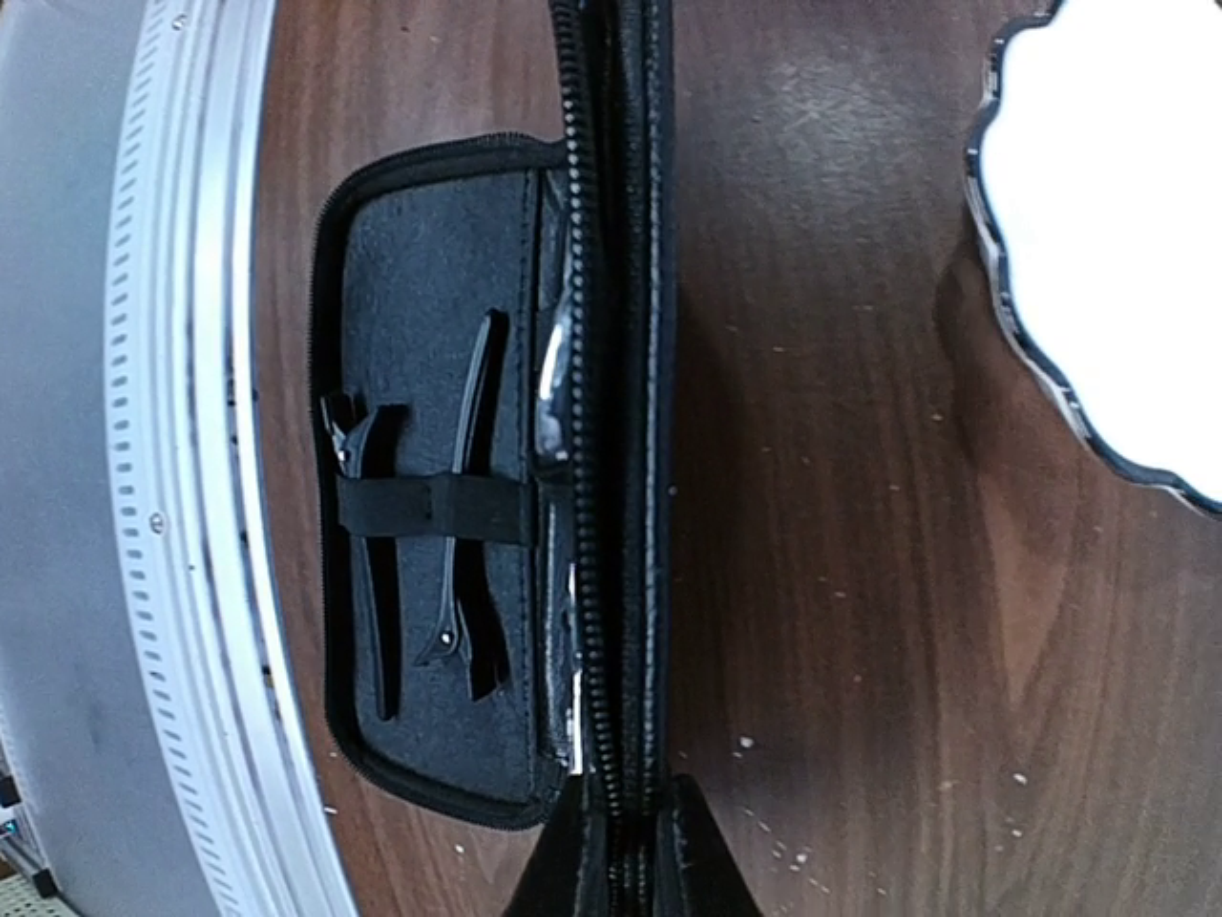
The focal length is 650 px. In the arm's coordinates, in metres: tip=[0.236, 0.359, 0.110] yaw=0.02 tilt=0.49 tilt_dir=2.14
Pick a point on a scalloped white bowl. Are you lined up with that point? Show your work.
Scalloped white bowl: pixel (1096, 144)
Going straight down, the gripper lands at: (631, 801)
Offset right in the image: about 0.100 m
Offset up in the image: about 0.123 m
Image right, in the arm's axes = (cos(yaw), sin(yaw)) = (cos(0.02), sin(0.02)) = (1.000, 0.020)
Image up, in the arm's axes = (-sin(yaw), cos(yaw)) = (-0.020, 1.000)
Move = offset right * image right + offset up * image up = 0.100 * (1.000, 0.020) + 0.123 * (-0.020, 1.000) = (0.098, 0.125) m
Target = tip + move = (0.236, 0.359) + (0.098, 0.125) = (0.334, 0.484) m
Distance to move = sqrt(0.098^2 + 0.125^2) = 0.159 m
Lined up (within 0.02 m)? 0.159 >= 0.02, so no
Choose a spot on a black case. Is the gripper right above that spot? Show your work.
Black case: pixel (451, 253)
Going straight down, the gripper lands at: (631, 801)
Offset right in the image: about -0.078 m
Offset up in the image: about 0.118 m
Image right, in the arm's axes = (cos(yaw), sin(yaw)) = (cos(0.02), sin(0.02)) = (1.000, 0.020)
Image up, in the arm's axes = (-sin(yaw), cos(yaw)) = (-0.020, 1.000)
Move = offset right * image right + offset up * image up = -0.078 * (1.000, 0.020) + 0.118 * (-0.020, 1.000) = (-0.080, 0.116) m
Target = tip + move = (0.236, 0.359) + (-0.080, 0.116) = (0.156, 0.475) m
Distance to move = sqrt((-0.080)^2 + 0.116^2) = 0.141 m
Lined up (within 0.02 m)? 0.141 >= 0.02, so no
